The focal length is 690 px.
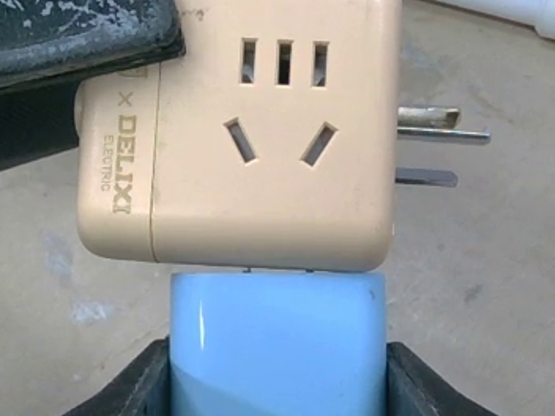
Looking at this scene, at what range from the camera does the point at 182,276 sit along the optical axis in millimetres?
128

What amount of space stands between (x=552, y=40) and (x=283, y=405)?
329 millimetres

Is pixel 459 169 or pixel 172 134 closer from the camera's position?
pixel 172 134

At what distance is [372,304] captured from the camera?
12.6cm

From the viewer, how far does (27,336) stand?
0.352m

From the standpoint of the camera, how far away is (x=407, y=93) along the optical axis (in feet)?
1.263

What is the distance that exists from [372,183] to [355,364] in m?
0.033

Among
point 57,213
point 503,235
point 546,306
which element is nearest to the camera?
point 546,306

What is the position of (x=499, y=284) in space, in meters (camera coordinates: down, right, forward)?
(0.036, 0.105, 0.320)

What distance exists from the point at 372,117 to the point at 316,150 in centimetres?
1.1

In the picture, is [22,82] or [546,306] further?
[546,306]

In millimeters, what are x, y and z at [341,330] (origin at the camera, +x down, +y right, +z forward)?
(22, 12, 124)

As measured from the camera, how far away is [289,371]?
122 millimetres

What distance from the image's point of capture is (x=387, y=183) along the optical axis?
0.393 feet

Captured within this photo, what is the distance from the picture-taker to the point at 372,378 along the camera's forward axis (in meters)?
0.123

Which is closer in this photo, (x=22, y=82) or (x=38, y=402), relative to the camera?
(x=22, y=82)

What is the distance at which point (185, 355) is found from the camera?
12.3cm

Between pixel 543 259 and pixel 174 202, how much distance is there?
251mm

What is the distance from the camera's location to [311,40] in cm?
12.0

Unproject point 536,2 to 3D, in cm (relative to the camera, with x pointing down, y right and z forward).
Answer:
(-11.0, 14.0, 36.9)

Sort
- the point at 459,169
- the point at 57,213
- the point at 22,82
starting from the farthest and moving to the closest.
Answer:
1. the point at 57,213
2. the point at 459,169
3. the point at 22,82

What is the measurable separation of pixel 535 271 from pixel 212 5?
24.8 cm

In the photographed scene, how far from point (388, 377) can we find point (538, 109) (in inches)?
10.97
